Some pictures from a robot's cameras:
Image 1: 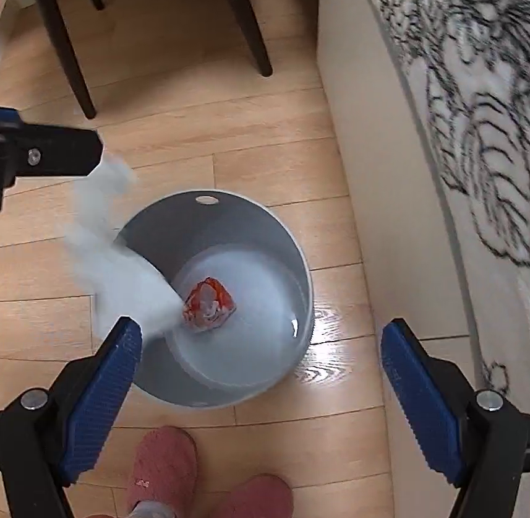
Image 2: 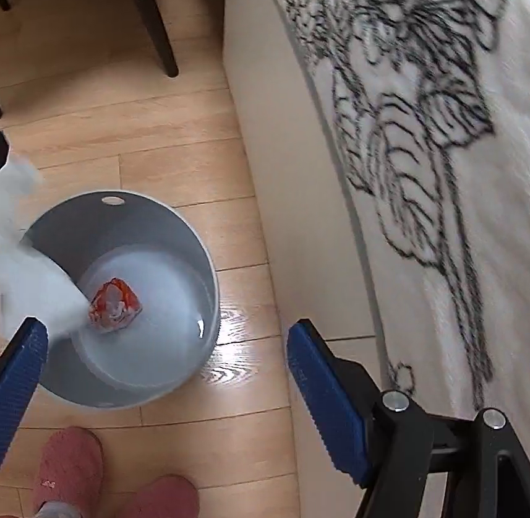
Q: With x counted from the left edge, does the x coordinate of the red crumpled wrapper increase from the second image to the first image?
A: Yes
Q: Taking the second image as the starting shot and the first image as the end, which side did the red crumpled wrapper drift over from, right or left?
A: Left
